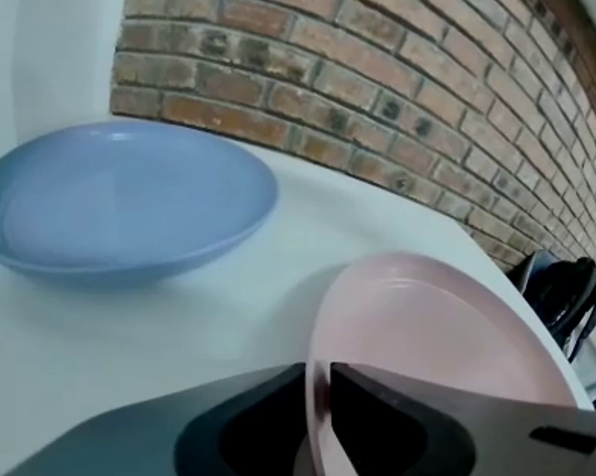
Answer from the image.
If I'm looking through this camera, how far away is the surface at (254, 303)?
14.1 centimetres.
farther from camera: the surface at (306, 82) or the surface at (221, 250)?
The more distant is the surface at (306, 82).
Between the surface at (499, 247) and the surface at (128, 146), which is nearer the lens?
The surface at (128, 146).
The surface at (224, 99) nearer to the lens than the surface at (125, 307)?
Nope
